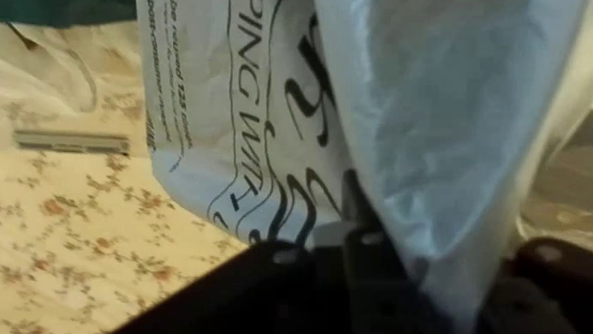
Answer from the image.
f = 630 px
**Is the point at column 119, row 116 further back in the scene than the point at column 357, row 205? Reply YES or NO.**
YES.

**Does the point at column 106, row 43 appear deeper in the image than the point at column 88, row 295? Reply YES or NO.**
NO.

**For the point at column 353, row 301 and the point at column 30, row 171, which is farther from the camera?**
The point at column 30, row 171.

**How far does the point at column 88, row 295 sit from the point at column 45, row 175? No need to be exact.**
Approx. 274 millimetres.

